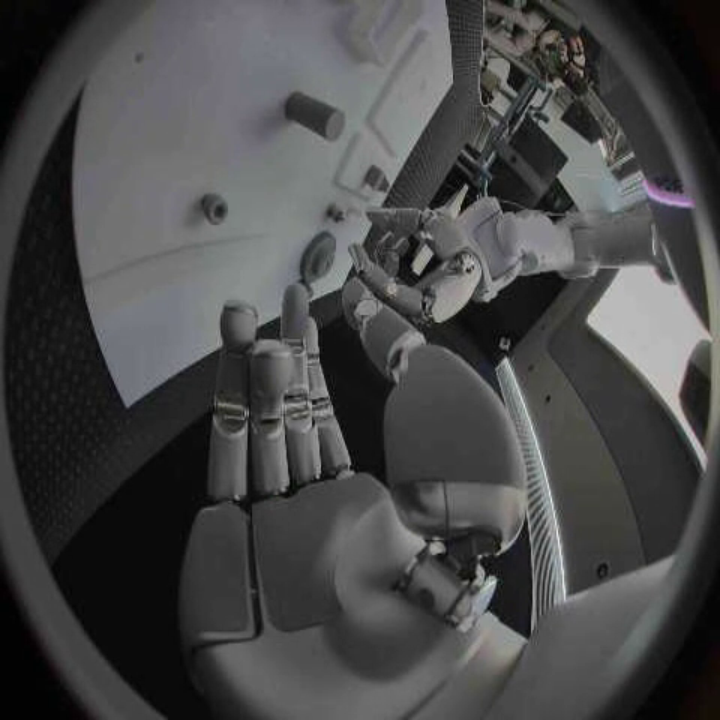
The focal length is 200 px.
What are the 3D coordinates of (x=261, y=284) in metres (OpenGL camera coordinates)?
(-0.097, 0.063, -0.194)

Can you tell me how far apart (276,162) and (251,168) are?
2.3cm

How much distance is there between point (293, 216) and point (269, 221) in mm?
30

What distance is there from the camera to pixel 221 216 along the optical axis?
0.292 ft

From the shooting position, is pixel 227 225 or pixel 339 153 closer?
pixel 227 225

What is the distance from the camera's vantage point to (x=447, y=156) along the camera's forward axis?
1.396ft

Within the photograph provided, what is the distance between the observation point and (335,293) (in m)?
0.414

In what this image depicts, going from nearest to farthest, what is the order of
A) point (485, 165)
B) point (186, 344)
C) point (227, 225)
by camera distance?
point (227, 225) < point (186, 344) < point (485, 165)

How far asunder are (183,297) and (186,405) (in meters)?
0.135

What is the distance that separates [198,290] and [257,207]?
6.8cm

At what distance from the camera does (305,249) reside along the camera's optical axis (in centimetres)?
22.3

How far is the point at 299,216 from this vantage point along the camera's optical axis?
17.8 cm

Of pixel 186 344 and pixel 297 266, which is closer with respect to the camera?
pixel 186 344

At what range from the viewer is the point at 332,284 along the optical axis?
36.5 centimetres

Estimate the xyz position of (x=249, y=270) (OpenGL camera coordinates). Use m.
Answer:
(-0.097, 0.066, -0.167)

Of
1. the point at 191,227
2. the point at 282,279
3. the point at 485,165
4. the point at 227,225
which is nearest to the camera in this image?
the point at 191,227

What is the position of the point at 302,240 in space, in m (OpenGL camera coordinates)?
(-0.058, 0.106, -0.208)

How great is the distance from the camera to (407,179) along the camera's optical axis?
334mm

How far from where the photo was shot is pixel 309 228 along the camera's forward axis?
8.06 inches

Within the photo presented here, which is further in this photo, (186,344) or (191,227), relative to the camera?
(186,344)

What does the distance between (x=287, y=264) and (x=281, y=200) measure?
0.239ft

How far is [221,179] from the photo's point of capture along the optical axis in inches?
3.41

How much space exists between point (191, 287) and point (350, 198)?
0.661ft
